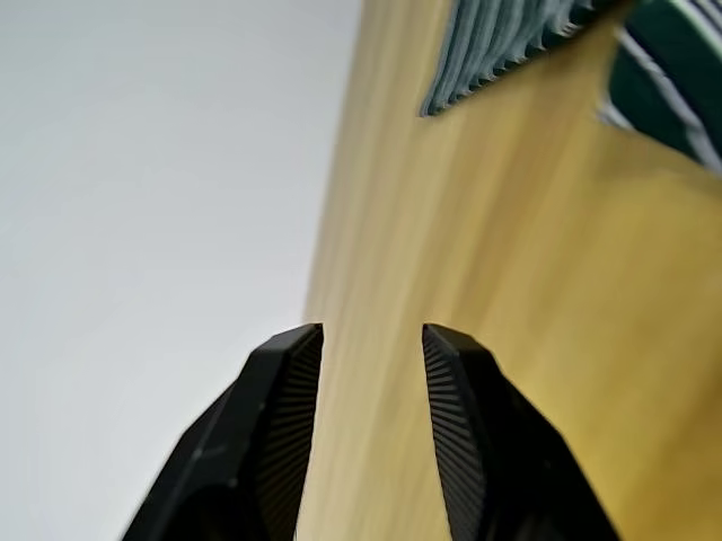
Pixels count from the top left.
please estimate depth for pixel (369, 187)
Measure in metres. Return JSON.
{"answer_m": 0.447}
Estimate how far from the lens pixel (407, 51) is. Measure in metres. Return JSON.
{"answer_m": 0.370}
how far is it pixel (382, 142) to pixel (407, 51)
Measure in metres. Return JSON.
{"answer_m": 0.094}
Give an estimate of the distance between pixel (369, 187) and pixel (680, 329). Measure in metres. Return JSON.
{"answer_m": 0.378}
